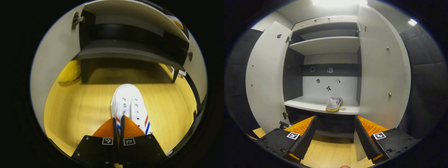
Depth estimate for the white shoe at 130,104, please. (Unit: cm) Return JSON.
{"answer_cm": 14.0}

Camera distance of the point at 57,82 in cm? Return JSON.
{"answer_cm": 23.2}

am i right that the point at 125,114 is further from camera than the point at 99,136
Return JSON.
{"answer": true}

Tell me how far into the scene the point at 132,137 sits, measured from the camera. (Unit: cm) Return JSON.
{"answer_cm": 5.9}

